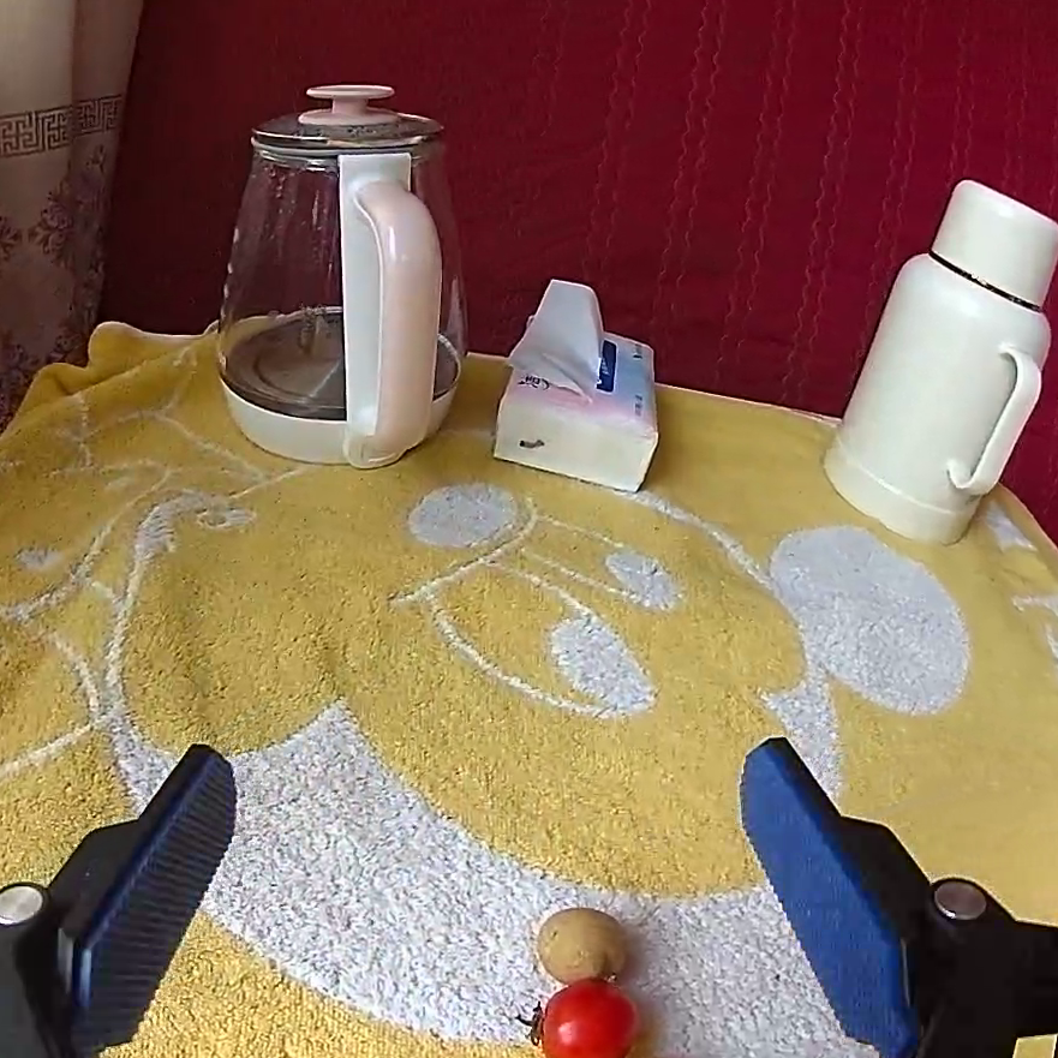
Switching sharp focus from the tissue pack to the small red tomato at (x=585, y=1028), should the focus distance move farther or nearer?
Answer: Nearer
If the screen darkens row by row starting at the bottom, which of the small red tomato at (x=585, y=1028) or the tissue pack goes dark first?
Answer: The small red tomato
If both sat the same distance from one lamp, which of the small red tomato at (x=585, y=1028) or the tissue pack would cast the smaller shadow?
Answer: The small red tomato
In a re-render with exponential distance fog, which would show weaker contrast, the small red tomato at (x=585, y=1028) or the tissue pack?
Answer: The tissue pack
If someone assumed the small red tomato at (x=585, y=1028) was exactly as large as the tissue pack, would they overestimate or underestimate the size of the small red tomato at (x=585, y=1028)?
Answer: Overestimate
